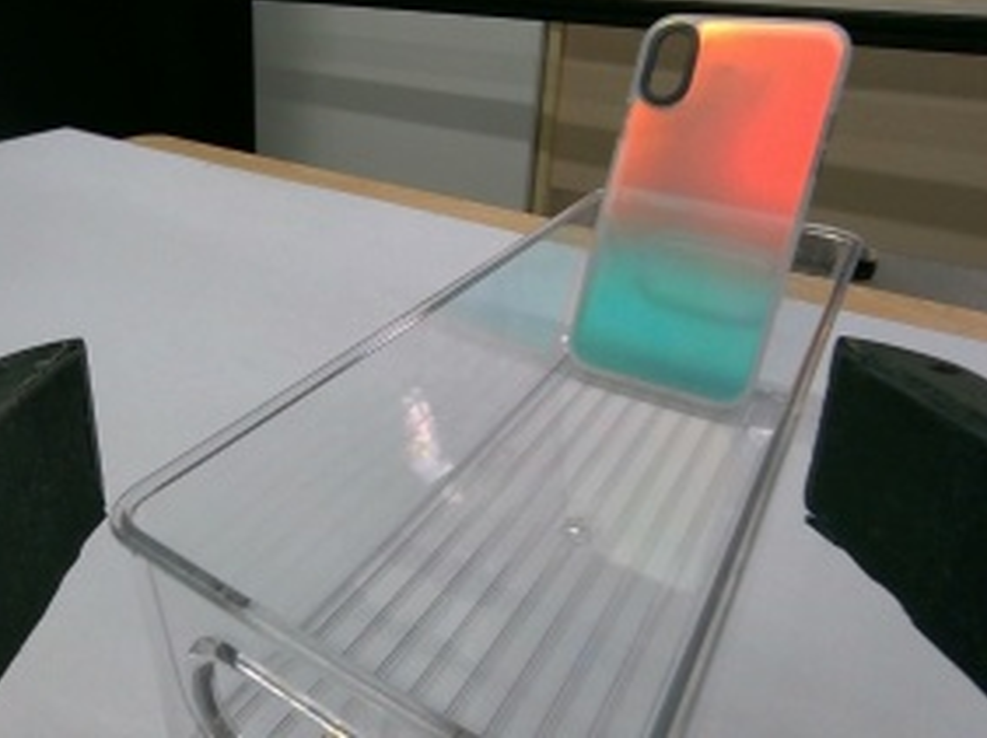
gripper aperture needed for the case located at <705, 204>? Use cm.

About 7.1 cm, judging by the image.

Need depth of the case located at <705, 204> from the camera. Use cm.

The case located at <705, 204> sits about 29.2 cm away.

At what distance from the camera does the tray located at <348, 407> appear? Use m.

The camera is 0.193 m from the tray located at <348, 407>.

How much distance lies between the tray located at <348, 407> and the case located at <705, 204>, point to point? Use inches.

About 7.0 in apart.

